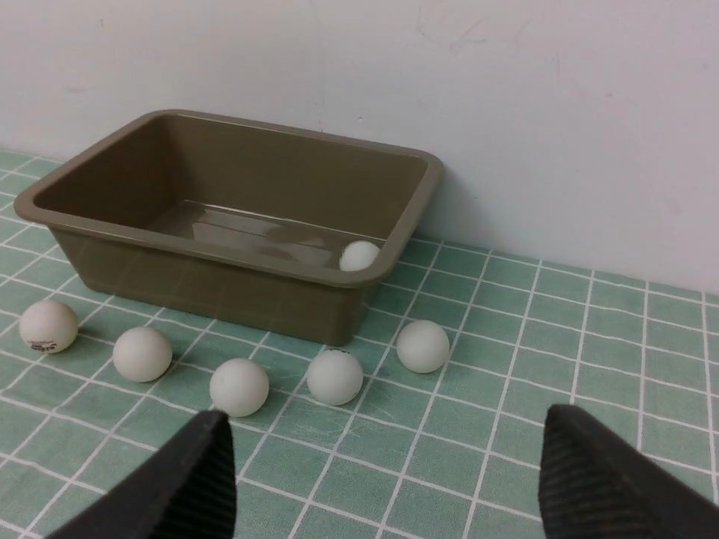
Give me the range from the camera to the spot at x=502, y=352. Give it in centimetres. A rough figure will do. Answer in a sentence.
Relative to the camera, the spot at x=502, y=352 sits at a depth of 54 centimetres.
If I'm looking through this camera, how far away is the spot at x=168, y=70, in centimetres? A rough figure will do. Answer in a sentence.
The spot at x=168, y=70 appears at a camera distance of 69 centimetres.
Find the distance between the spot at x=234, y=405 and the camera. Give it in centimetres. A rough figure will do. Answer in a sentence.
The depth of the spot at x=234, y=405 is 46 centimetres.
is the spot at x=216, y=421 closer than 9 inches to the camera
yep
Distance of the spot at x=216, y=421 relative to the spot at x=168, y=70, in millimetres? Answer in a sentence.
Taking depth into account, the spot at x=168, y=70 and the spot at x=216, y=421 are 643 millimetres apart.
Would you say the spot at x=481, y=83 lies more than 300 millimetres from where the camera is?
yep
